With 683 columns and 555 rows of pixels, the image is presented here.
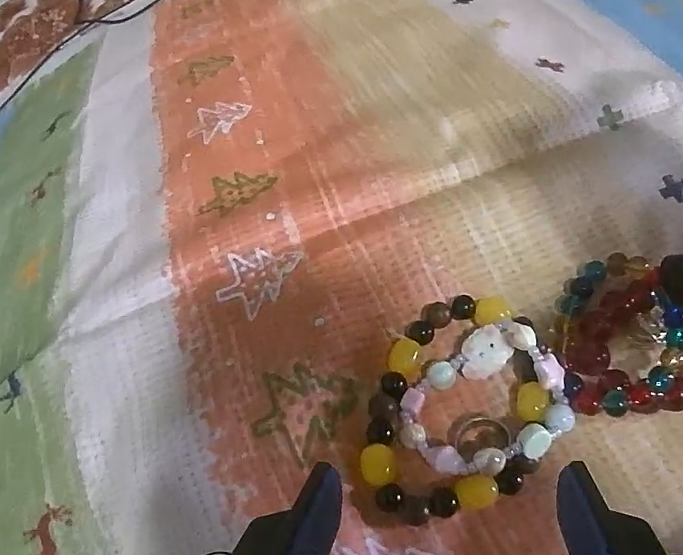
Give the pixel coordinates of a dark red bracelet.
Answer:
(632,394)

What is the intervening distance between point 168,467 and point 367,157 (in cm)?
17.0

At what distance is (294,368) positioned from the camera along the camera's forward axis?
0.616 feet

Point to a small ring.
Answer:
(478, 435)

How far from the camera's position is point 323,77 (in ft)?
0.971

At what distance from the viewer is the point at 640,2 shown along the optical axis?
0.302 m

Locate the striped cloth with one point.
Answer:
(358,105)

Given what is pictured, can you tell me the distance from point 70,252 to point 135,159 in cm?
7.2

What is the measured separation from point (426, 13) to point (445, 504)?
12.66 inches

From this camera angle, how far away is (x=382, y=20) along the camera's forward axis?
0.325 meters

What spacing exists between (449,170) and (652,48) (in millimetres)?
190

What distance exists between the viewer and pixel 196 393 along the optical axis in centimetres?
19.2

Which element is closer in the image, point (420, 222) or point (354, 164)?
point (420, 222)

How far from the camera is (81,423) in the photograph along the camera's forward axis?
0.196 m

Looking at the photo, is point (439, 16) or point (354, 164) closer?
point (354, 164)

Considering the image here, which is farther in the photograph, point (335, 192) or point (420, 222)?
point (335, 192)

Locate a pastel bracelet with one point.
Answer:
(486, 350)

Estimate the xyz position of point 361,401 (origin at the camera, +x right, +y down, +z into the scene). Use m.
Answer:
(0.007, 0.045, 0.175)

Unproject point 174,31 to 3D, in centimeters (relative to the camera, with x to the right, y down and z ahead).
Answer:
(-16.1, -22.5, 39.3)

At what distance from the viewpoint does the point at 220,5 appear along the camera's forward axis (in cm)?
40.3

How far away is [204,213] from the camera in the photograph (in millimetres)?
251
